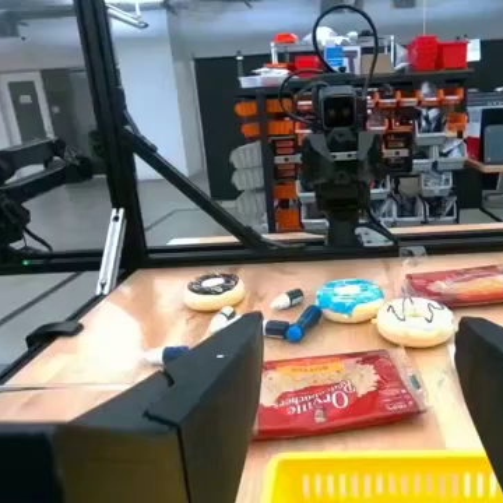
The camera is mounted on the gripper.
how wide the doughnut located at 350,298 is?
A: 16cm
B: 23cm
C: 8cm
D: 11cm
C: 8cm
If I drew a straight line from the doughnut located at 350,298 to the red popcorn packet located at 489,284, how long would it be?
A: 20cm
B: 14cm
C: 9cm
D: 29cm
A: 20cm
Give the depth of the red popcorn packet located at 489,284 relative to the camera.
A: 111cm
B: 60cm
B: 60cm
